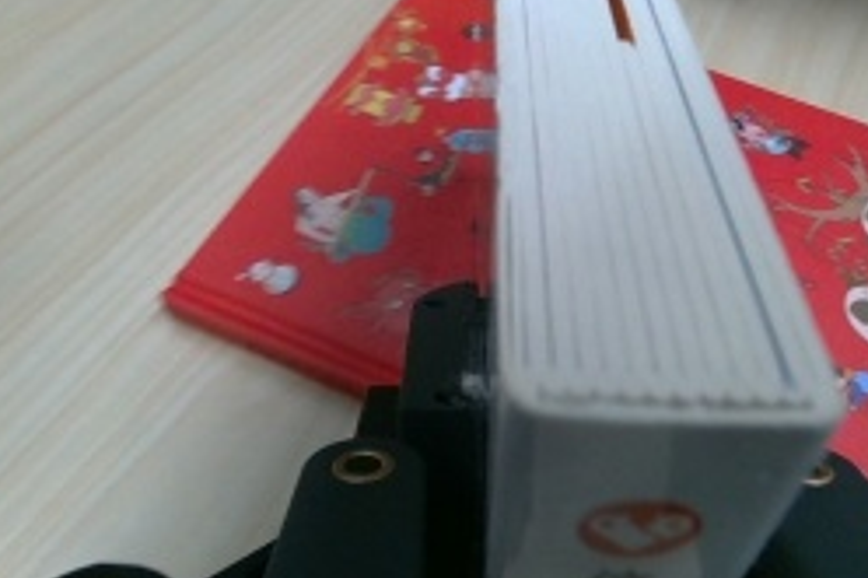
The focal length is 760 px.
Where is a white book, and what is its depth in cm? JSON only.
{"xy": [666, 401], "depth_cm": 4.3}
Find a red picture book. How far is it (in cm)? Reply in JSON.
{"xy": [351, 229], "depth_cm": 23.1}
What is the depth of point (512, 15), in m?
0.075
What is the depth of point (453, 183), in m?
0.244
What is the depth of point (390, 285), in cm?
22.1
